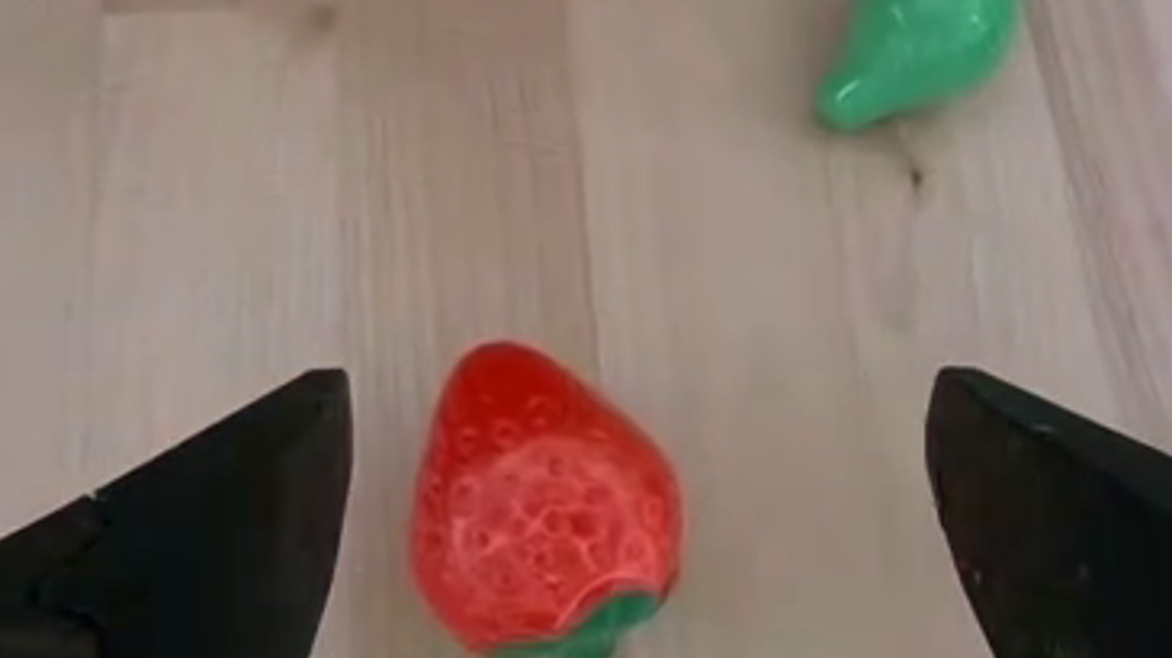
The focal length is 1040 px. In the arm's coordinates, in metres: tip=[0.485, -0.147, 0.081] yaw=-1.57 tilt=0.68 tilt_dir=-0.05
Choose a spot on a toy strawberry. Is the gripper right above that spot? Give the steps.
Toy strawberry: pixel (544, 502)
Going straight down, the gripper lands at: (586, 467)
Gap right in the image ~ -0.006 m
Gap up in the image ~ -0.005 m
Image right, in the arm's axes = (cos(yaw), sin(yaw)) = (cos(-1.57), sin(-1.57)) = (0.001, -1.000)
Image up, in the arm's axes = (-sin(yaw), cos(yaw)) = (1.000, 0.001)
Move = gap right * image right + gap up * image up = -0.006 * (0.001, -1.000) + (-0.005) * (1.000, 0.001) = (-0.005, 0.006) m
New position = tip + move = (0.485, -0.147) + (-0.005, 0.006) = (0.480, -0.141) m
Length of the move = sqrt((-0.005)**2 + 0.006**2) = 0.008 m
Lined up (within 0.02 m)? 0.008 < 0.02, so yes
